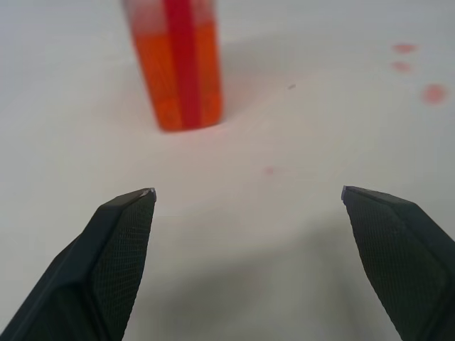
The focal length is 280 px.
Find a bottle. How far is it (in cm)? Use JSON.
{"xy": [173, 31], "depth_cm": 13.6}
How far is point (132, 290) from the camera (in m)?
0.08
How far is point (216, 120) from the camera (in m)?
0.19
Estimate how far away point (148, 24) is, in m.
0.13
